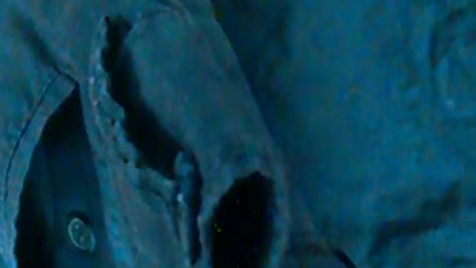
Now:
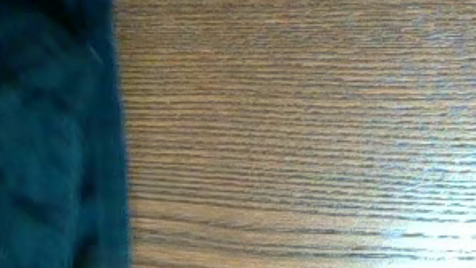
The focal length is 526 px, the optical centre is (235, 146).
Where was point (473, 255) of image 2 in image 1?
out of view
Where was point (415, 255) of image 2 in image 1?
out of view
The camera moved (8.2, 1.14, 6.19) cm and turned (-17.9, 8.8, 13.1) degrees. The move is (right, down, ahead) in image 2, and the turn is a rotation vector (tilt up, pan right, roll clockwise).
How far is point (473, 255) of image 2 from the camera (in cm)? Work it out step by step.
Same point in image 1: out of view, so can't triangulate
Depth by eye ≈ 18.4 cm
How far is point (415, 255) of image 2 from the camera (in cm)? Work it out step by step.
Same point in image 1: out of view, so can't triangulate
Depth by eye ≈ 18.6 cm
